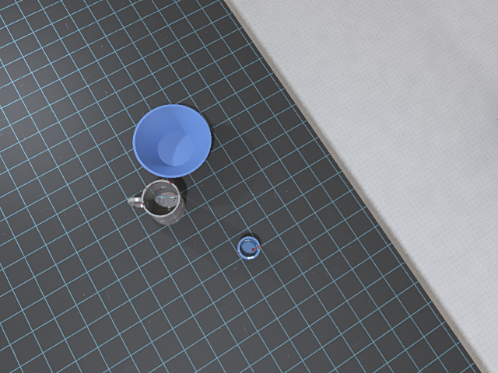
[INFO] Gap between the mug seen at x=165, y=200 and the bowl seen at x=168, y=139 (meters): 0.015 metres
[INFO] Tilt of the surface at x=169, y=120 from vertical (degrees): 35 deg
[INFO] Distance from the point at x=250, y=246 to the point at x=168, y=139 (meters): 0.305 metres
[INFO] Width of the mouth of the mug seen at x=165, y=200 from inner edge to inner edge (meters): 0.069 metres
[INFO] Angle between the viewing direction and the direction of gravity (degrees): 14 deg
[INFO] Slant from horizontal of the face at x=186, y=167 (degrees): 54 deg
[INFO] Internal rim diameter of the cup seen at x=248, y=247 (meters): 0.038 metres
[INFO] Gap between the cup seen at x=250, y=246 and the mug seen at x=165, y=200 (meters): 0.137 metres
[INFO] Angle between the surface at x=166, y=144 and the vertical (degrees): 90 deg
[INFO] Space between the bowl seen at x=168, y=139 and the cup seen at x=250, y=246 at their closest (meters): 0.174 metres
